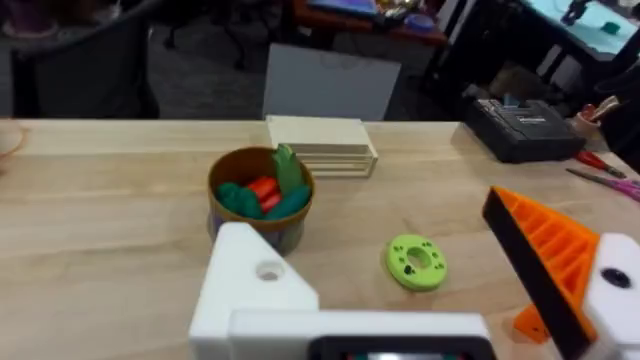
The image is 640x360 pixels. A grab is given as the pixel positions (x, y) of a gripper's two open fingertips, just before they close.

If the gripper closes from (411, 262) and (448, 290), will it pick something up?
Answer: Yes

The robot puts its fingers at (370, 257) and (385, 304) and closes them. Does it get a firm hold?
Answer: No

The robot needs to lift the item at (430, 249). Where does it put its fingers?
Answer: [[386, 273], [445, 280]]

